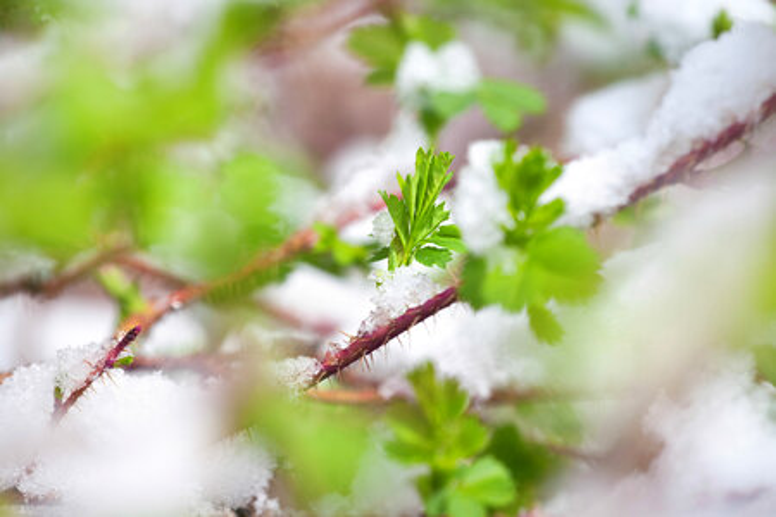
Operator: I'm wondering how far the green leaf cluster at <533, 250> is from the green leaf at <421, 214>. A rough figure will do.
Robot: ~0.06 meters.
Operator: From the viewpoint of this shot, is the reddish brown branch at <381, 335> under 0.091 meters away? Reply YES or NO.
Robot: NO.
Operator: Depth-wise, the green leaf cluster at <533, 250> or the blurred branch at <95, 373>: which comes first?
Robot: The blurred branch.
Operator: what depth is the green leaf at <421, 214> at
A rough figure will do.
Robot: ~0.18 meters.
